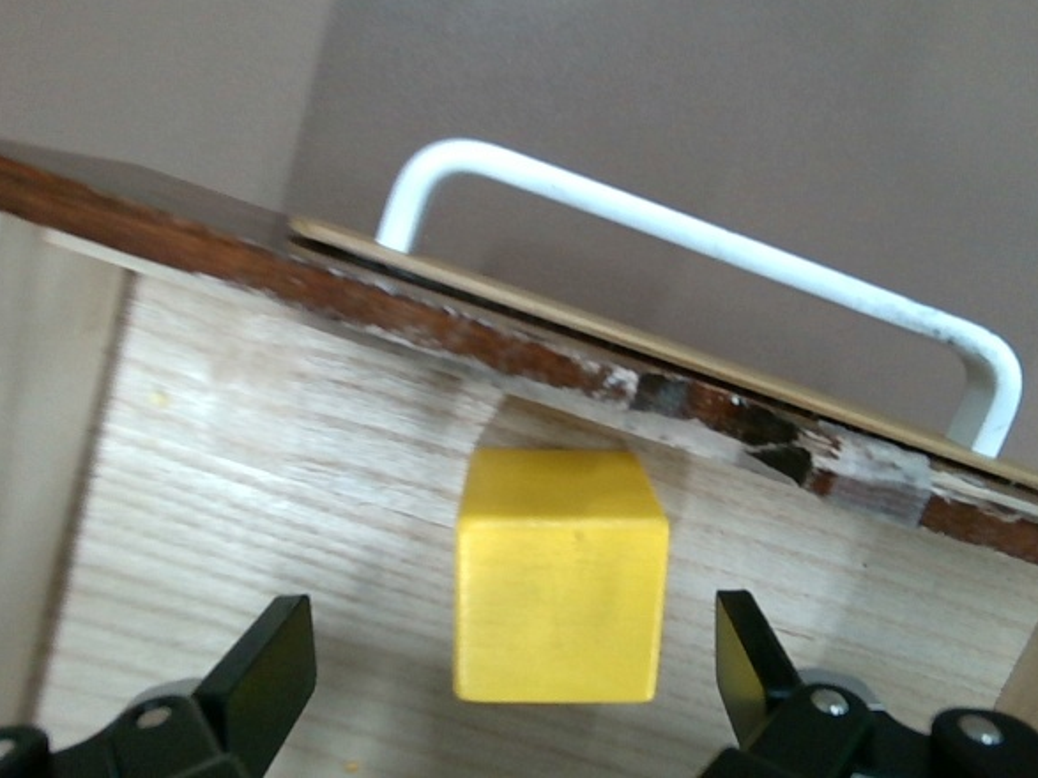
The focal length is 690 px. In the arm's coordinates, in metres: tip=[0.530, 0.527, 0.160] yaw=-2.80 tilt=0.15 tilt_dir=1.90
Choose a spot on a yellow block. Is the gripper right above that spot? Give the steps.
Yellow block: at (561, 529)
Going straight down, the gripper lands at: (514, 605)
Offset right in the image ≈ 0.012 m
Offset up in the image ≈ 0.023 m
Image right, in the arm's axes = (cos(yaw), sin(yaw)) = (cos(-2.80), sin(-2.80)) = (-0.942, -0.335)
Image up, in the arm's axes = (-sin(yaw), cos(yaw)) = (0.335, -0.942)
Move = offset right * image right + offset up * image up = 0.012 * (-0.942, -0.335) + 0.023 * (0.335, -0.942) = (-0.004, -0.026) m
New position = tip + move = (0.530, 0.527) + (-0.004, -0.026) = (0.526, 0.501) m
Distance to move = sqrt((-0.004)^2 + (-0.026)^2) = 0.026 m
Lined up (within 0.02 m)? 0.026 >= 0.02, so no
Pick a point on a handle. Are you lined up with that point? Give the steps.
Handle: at (985, 414)
Going straight down, the gripper lands at: (514, 605)
Offset right in the image ≈ 0.122 m
Offset up in the image ≈ 0.038 m
Image right, in the arm's axes = (cos(yaw), sin(yaw)) = (cos(-2.80), sin(-2.80)) = (-0.942, -0.335)
Image up, in the arm's axes = (-sin(yaw), cos(yaw)) = (0.335, -0.942)
Move = offset right * image right + offset up * image up = 0.122 * (-0.942, -0.335) + 0.038 * (0.335, -0.942) = (-0.102, -0.077) m
New position = tip + move = (0.530, 0.527) + (-0.102, -0.077) = (0.428, 0.450) m
Distance to move = sqrt((-0.102)^2 + (-0.077)^2) = 0.128 m
Lined up (within 0.02 m)? 0.128 >= 0.02, so no
